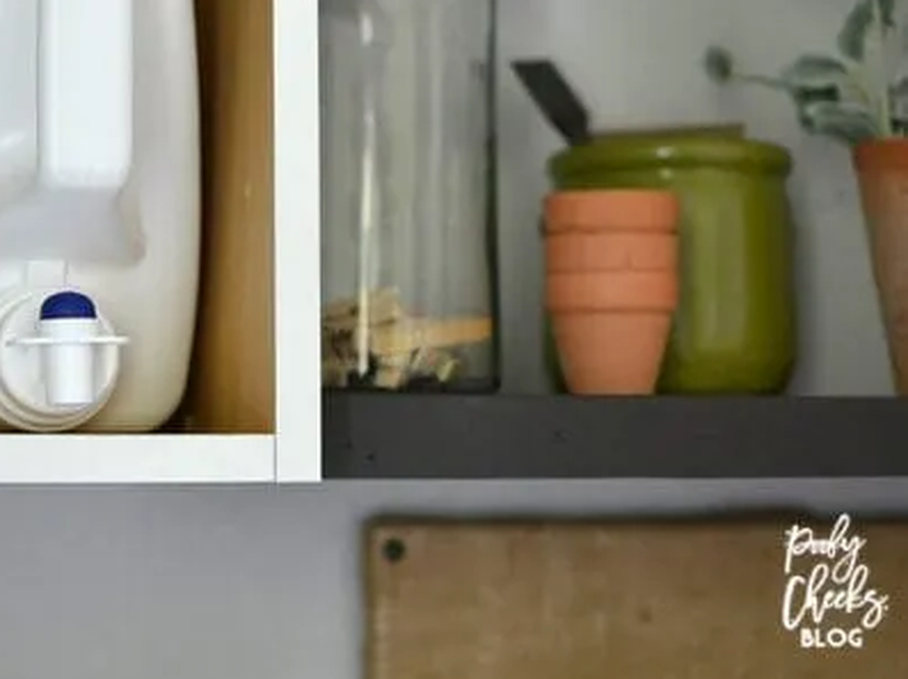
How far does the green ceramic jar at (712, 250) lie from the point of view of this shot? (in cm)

147.5cm

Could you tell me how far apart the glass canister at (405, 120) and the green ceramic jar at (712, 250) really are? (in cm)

18.2cm

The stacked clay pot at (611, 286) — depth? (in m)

1.423m

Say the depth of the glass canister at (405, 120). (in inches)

56.8in

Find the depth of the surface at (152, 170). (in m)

1.337m

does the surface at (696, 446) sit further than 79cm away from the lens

yes

